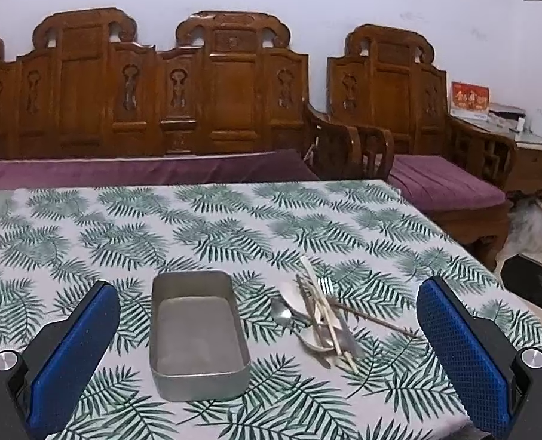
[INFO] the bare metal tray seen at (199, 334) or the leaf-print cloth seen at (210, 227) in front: The bare metal tray
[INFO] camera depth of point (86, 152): 1.49m
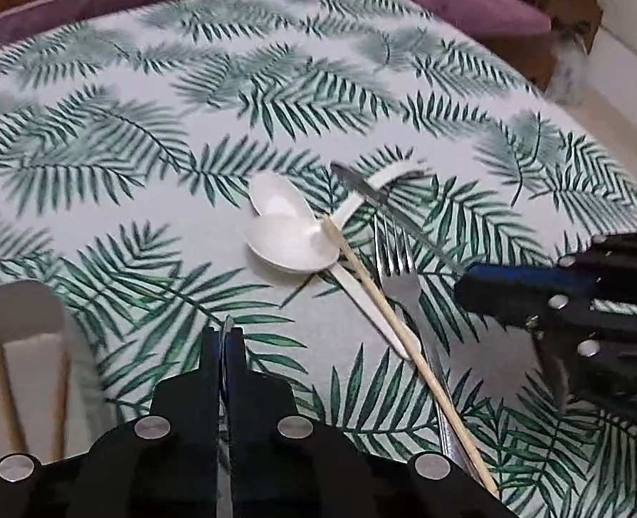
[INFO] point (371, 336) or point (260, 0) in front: Point (371, 336)
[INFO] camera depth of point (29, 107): 0.35m
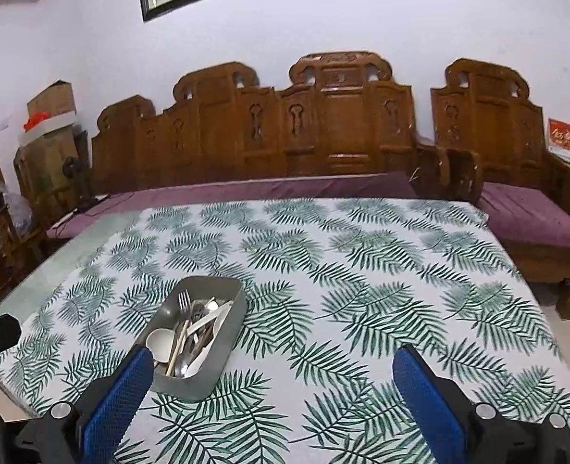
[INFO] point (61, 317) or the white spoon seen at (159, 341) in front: The white spoon seen at (159, 341)
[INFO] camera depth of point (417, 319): 0.42m
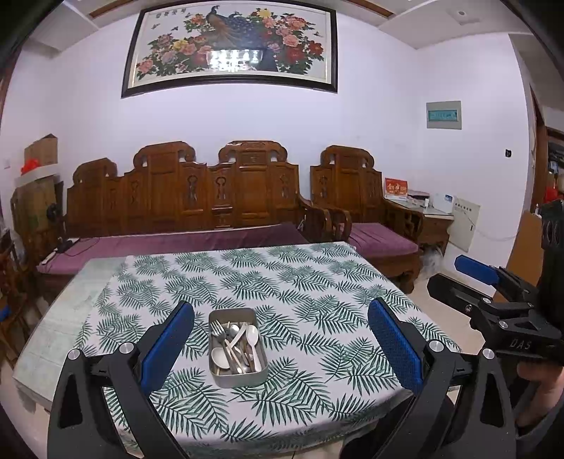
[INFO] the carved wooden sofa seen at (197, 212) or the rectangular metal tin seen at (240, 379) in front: The rectangular metal tin
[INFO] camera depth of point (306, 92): 1.47m
